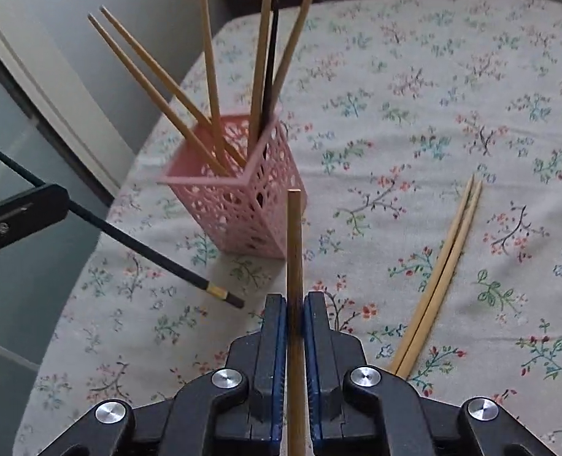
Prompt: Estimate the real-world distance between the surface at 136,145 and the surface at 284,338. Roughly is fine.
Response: about 68 cm

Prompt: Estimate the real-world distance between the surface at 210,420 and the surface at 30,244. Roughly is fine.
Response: about 44 cm

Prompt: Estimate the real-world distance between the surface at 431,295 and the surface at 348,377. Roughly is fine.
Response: about 19 cm

